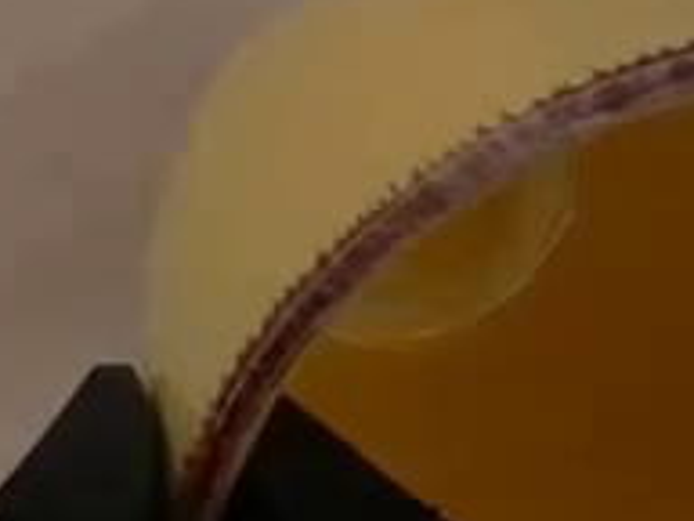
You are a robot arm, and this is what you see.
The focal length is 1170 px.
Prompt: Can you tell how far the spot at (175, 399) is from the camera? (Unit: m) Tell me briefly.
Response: Close to 0.093 meters.

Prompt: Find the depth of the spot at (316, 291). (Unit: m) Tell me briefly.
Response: Somewhere near 0.082 meters.

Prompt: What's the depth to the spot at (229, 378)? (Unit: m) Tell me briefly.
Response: It's roughly 0.085 meters from the lens.

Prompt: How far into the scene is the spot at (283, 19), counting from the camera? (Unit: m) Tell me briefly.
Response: Approximately 0.230 meters.

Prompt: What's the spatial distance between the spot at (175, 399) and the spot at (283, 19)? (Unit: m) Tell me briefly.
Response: approx 0.148 meters

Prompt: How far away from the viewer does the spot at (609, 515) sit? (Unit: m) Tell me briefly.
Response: I'd estimate 0.152 meters.

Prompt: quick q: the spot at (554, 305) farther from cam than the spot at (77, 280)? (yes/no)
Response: no

